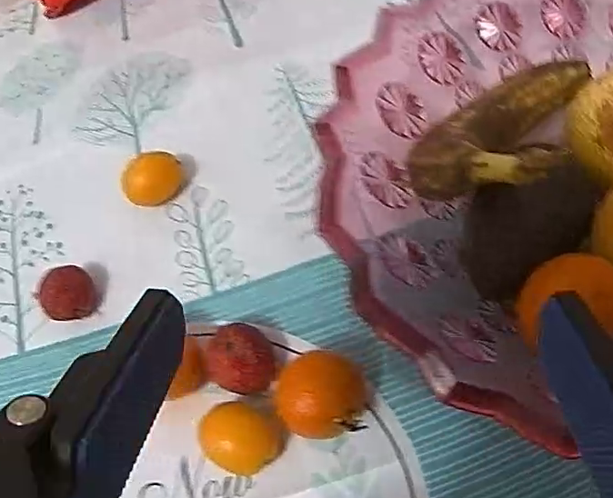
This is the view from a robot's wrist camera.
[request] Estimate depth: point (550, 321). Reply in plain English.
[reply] In camera coordinates, point (550, 321) has a depth of 10.9 centimetres.
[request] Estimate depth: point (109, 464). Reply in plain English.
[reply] In camera coordinates, point (109, 464) has a depth of 8.4 centimetres.
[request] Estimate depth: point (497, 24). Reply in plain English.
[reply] In camera coordinates, point (497, 24) has a depth of 28.2 centimetres.
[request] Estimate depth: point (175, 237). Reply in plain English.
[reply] In camera coordinates, point (175, 237) has a depth of 31.5 centimetres.
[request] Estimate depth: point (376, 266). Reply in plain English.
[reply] In camera coordinates, point (376, 266) has a depth of 21.1 centimetres.
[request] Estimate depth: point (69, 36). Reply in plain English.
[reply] In camera coordinates, point (69, 36) has a depth of 43.6 centimetres.
